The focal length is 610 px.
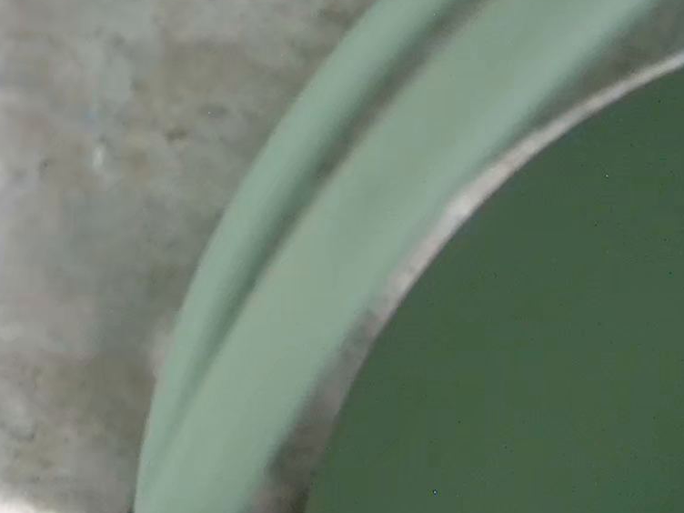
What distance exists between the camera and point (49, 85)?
0.196 ft

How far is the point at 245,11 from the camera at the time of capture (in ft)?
0.204

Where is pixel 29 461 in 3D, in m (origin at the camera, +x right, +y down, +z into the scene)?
(-0.045, 0.027, 0.085)

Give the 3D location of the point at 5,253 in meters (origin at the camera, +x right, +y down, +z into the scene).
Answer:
(-0.040, 0.000, 0.068)

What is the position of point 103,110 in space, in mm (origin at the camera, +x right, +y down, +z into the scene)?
(-26, -15, 63)

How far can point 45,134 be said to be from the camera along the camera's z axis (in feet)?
0.204

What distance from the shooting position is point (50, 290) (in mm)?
72

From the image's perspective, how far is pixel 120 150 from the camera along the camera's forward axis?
66 millimetres

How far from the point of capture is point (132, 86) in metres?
0.063

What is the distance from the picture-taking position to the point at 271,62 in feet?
0.216

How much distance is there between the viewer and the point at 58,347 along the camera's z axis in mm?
77

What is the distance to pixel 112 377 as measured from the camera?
8.1cm
